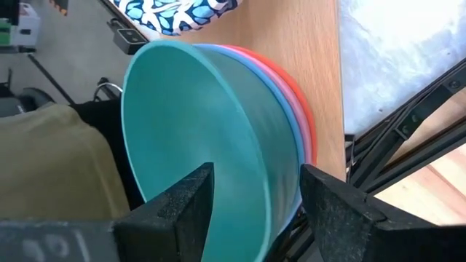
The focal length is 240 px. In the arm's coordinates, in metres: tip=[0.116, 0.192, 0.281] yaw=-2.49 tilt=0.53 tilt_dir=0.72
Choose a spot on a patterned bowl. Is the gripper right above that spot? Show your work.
Patterned bowl: at (170, 17)
Going straight down, the gripper lands at: (319, 104)
Gap right in the picture ≈ -0.115 m
Gap up in the picture ≈ 0.073 m
Picture right, in the arm's axes = (cos(yaw), sin(yaw)) = (cos(-2.49), sin(-2.49)) = (-0.795, -0.606)
Picture up, in the arm's axes = (-sin(yaw), cos(yaw)) = (0.606, -0.795)
Move = gap right * picture right + gap up * picture up = -0.115 * (-0.795, -0.606) + 0.073 * (0.606, -0.795) = (0.136, 0.012) m
Target = tip + move = (0.116, 0.192) + (0.136, 0.012) = (0.252, 0.204) m
Distance to move = sqrt(0.136^2 + 0.012^2) = 0.137 m
Lined up (within 0.02 m)? 0.137 >= 0.02, so no
